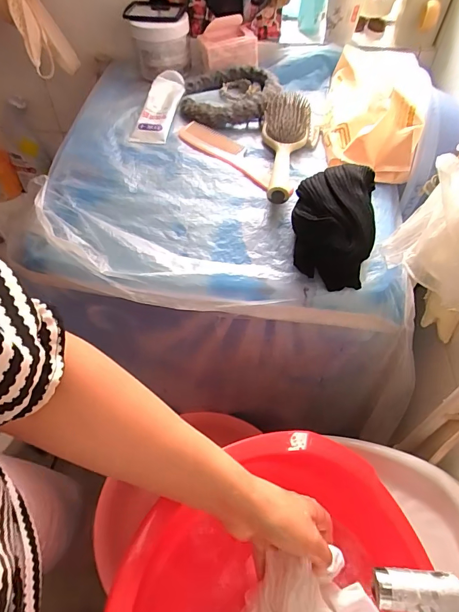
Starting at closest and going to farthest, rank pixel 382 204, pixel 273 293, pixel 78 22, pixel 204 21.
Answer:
pixel 273 293 → pixel 382 204 → pixel 204 21 → pixel 78 22

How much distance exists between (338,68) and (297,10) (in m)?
0.157

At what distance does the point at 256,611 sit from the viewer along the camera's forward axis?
374mm

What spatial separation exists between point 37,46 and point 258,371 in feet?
2.253

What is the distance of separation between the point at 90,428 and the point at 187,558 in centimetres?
28.8

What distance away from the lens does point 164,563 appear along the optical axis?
1.574 ft

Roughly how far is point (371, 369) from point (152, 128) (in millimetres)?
503

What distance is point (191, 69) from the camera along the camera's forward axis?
0.754 meters

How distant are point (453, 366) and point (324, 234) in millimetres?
316

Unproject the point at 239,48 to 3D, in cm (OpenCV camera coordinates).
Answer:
(1.7, -43.9, 68.0)

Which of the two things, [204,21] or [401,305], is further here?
[204,21]

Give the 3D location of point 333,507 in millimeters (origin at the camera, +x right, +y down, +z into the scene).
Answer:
(128, 247, 488)

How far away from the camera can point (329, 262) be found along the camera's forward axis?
47.4cm

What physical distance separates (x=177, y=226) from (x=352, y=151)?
27.2 cm

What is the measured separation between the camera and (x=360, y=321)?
517mm

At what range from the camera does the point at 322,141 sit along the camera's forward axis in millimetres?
606

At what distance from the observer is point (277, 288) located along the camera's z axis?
50.5 cm

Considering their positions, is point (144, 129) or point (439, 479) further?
point (144, 129)

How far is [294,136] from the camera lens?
0.584m

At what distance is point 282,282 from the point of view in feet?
1.656

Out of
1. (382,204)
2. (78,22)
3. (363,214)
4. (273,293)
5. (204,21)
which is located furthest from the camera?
(78,22)

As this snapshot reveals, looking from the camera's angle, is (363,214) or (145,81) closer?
(363,214)

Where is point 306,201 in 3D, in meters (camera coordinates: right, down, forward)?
(0.095, -0.129, 0.490)
